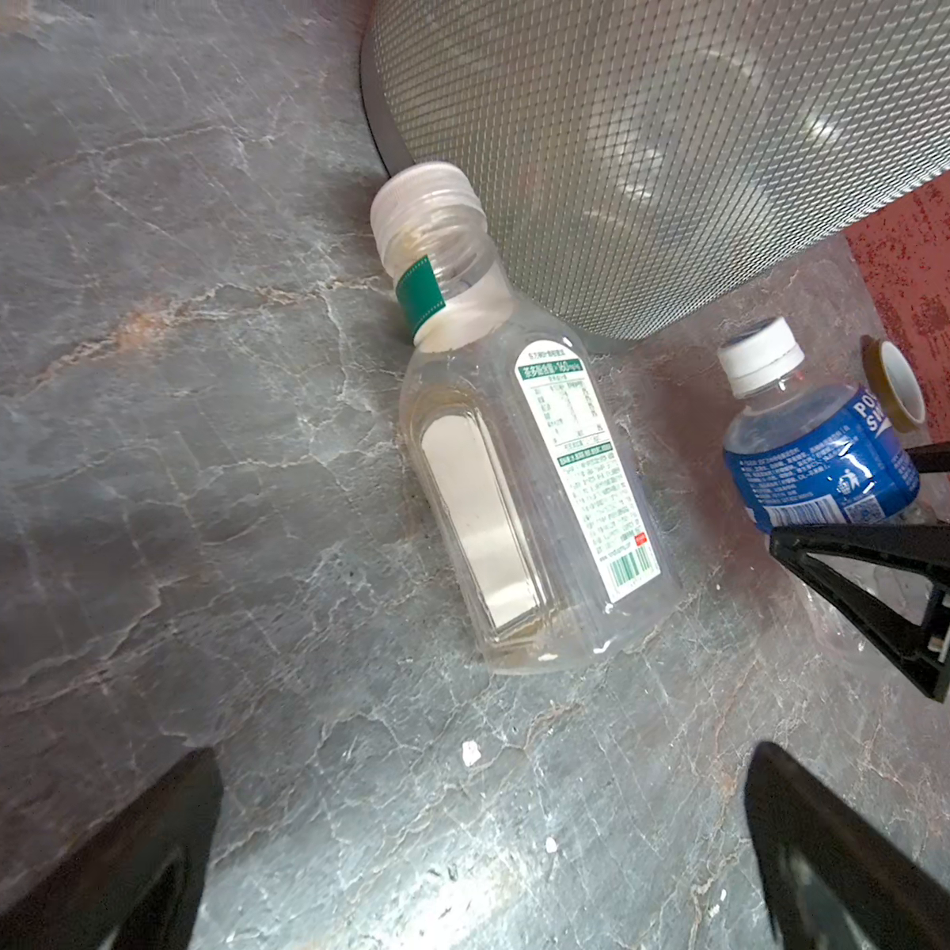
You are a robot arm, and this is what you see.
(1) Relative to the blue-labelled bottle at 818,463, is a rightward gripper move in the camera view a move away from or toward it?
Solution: toward
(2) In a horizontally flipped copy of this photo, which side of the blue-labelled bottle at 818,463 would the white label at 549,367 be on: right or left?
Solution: right
